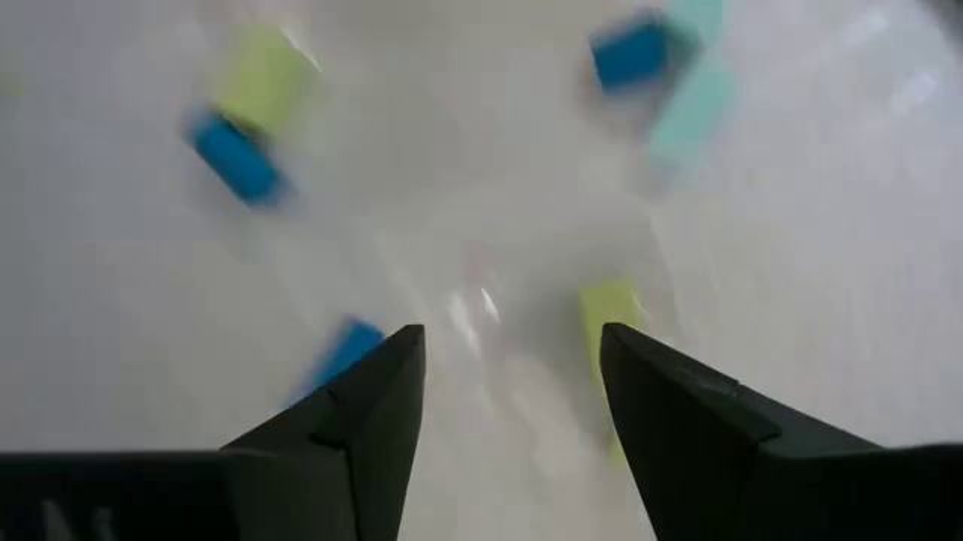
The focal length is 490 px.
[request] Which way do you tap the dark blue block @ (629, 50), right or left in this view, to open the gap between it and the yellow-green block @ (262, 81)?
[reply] right
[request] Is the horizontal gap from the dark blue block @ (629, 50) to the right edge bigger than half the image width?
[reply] no
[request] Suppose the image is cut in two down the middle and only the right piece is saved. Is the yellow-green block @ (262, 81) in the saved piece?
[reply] no
